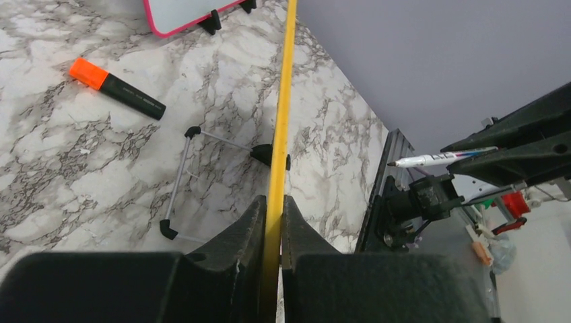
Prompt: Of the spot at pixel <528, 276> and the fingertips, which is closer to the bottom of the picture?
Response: the spot at pixel <528, 276>

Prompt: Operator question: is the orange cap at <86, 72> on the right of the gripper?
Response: no

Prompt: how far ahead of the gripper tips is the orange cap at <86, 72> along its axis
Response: 20.7 cm

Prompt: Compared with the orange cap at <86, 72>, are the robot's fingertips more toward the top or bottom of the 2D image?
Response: bottom

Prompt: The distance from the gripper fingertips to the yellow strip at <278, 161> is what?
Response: 3.2 cm

